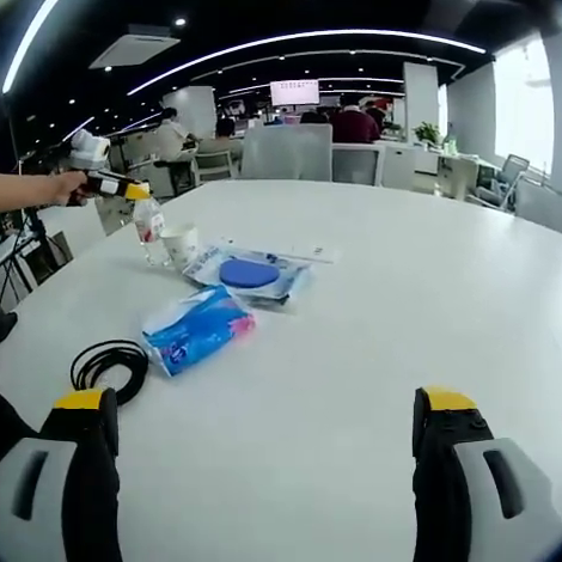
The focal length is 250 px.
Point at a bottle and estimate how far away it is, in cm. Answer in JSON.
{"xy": [146, 215], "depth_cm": 44.8}
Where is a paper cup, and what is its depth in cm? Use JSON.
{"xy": [181, 238], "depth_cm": 45.6}
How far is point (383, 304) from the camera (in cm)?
35.7
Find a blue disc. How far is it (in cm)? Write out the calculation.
Location: (242, 274)
Edge pixels: (221, 271), (278, 278)
Apparent size = √((278 − 221)² + (278 − 271)²) = 57 px
Real size ≈ 10.4 cm
Distance from the camera = focal length × real size ÷ apparent size = 250 × 10.4 ÷ 57 = 45.6 cm
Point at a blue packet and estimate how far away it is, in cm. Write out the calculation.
Location: (188, 331)
Edge pixels: (182, 301), (212, 353)
Apparent size = √((212 − 182)² + (353 − 301)²) = 60 px
Real size ≈ 8.0 cm
Distance from the camera = focal length × real size ÷ apparent size = 250 × 8.0 ÷ 60 = 33.3 cm
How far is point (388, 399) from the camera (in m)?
0.23
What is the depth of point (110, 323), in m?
0.39
